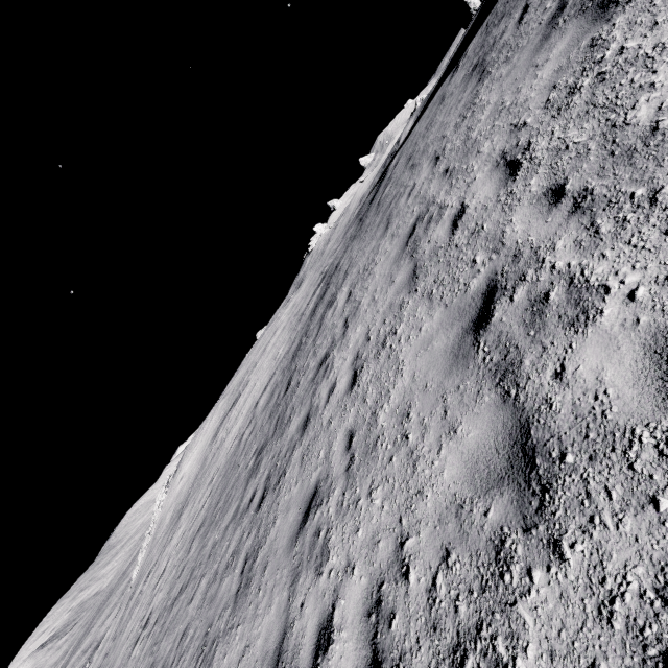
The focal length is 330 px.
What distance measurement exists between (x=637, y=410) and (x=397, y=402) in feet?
8.97

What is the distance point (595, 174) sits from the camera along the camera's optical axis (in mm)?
3115

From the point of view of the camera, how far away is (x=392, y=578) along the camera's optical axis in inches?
120

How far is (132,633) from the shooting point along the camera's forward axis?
17312 mm

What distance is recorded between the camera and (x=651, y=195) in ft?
8.21

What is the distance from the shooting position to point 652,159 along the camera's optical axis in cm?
264

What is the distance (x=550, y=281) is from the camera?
3012 millimetres

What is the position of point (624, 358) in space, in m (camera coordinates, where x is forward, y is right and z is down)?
(2.14, 1.87, 0.16)

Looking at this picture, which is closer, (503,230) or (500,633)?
(500,633)

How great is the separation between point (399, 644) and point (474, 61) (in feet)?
43.2

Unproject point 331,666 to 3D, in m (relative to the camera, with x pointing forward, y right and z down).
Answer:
(3.24, -0.03, 3.22)

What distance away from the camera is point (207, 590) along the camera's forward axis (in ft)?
28.2

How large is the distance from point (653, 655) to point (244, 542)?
7.85 meters

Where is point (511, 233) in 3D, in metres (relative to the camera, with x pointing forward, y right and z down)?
(3.89, 2.07, -1.17)

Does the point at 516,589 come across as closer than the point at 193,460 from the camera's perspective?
Yes

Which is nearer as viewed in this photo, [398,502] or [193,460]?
[398,502]

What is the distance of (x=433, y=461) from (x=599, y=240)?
7.94 ft

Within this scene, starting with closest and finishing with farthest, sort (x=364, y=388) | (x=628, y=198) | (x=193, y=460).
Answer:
(x=628, y=198) → (x=364, y=388) → (x=193, y=460)

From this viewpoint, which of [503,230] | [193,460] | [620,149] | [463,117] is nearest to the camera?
[620,149]

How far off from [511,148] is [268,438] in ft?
30.9

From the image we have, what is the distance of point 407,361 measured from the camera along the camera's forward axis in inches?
187

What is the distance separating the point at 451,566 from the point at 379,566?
3.24 feet

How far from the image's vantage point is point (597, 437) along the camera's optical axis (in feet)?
6.80
